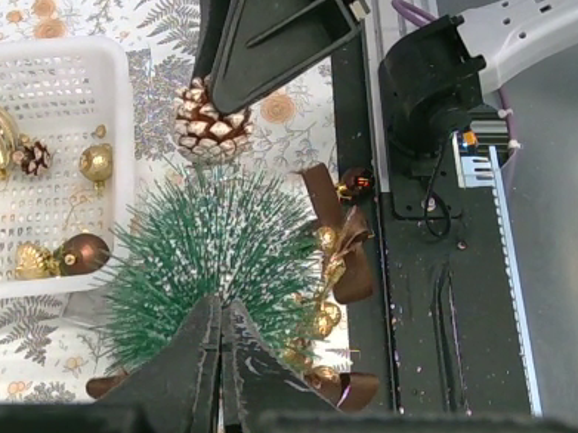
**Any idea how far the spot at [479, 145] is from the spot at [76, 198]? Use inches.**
17.5 inches

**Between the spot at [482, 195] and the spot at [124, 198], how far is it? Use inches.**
14.7 inches

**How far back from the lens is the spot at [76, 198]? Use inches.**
23.9 inches

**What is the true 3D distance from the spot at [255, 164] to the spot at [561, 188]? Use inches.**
12.8 inches

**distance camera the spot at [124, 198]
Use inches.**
19.4 inches

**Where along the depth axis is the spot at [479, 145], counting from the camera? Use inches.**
25.9 inches

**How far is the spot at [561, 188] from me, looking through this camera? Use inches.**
25.3 inches

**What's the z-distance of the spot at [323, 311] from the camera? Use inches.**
11.5 inches

